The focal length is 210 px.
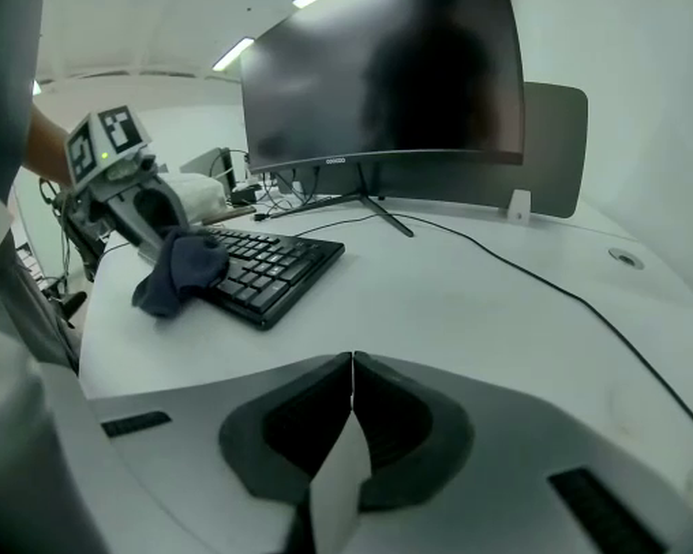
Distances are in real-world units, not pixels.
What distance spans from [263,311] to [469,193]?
417 millimetres

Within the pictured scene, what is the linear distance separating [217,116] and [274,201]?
16.648ft

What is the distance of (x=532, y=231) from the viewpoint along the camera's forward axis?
0.875 feet

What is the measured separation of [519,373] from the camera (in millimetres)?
101

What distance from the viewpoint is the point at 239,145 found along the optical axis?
3966mm

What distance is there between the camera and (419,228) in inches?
12.22

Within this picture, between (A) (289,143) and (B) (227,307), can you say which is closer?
(B) (227,307)

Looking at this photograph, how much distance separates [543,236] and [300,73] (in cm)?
54.8

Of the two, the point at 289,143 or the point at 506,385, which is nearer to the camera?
the point at 506,385

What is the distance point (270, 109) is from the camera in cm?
37.9

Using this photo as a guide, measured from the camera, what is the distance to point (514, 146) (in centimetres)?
19.5

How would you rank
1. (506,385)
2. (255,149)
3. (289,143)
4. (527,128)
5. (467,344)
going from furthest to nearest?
(255,149) > (289,143) > (527,128) > (467,344) > (506,385)

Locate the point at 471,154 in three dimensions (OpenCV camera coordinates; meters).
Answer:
(0.179, -0.170, 0.233)

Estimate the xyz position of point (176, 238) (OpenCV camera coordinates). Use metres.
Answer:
(-0.183, -0.037, 0.184)

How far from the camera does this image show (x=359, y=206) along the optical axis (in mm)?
444

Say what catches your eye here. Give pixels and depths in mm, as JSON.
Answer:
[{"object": "curved monitor", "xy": [384, 64], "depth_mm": 221}, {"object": "cloth", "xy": [178, 270], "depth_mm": 171}, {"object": "keyboard", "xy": [268, 264], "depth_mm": 208}]

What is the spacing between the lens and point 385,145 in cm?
29.3

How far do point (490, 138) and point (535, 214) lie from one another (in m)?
0.248
